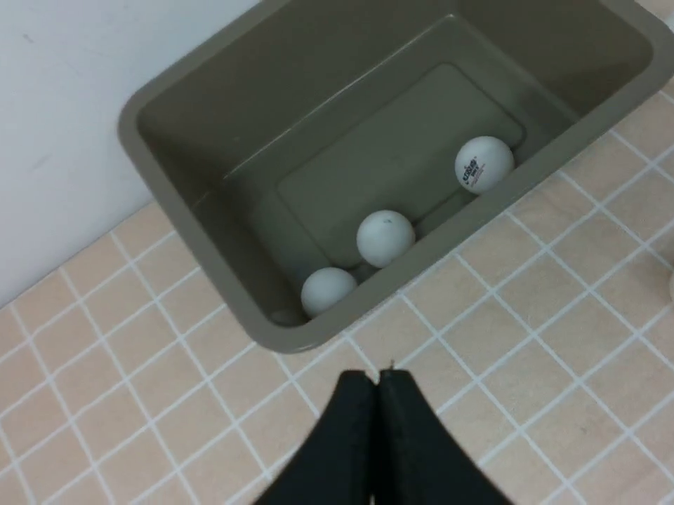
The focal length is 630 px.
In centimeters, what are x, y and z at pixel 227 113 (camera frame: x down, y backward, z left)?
(-10.2, -47.1, 8.0)

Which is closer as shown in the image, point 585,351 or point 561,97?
point 585,351

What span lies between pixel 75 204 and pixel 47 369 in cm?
12.4

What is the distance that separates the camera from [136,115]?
43.1 cm

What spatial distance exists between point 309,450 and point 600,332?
1.148 feet

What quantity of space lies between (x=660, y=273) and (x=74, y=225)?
0.423 metres

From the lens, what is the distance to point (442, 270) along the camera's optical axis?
43.5 centimetres

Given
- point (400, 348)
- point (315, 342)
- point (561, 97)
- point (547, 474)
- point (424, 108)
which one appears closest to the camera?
point (315, 342)

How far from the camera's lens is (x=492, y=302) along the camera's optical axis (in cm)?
41.7

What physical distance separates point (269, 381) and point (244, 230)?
0.117 meters

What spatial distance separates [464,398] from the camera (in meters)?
0.396

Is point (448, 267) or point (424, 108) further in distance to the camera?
point (424, 108)

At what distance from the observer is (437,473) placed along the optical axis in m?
0.080

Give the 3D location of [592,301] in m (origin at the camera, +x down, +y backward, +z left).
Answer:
(0.032, -0.401, -0.164)

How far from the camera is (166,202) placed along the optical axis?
0.400 m

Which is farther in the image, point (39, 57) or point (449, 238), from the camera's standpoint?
point (39, 57)

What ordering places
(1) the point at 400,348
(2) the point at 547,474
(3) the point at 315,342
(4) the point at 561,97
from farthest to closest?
(4) the point at 561,97
(1) the point at 400,348
(2) the point at 547,474
(3) the point at 315,342

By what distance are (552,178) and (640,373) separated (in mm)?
145

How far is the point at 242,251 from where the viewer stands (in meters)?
0.430

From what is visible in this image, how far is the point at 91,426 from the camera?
449 mm

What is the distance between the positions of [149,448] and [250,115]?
24.9 cm

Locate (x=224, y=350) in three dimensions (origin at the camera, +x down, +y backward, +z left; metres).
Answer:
(0.069, -0.449, 0.079)

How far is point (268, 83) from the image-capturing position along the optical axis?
47.2cm
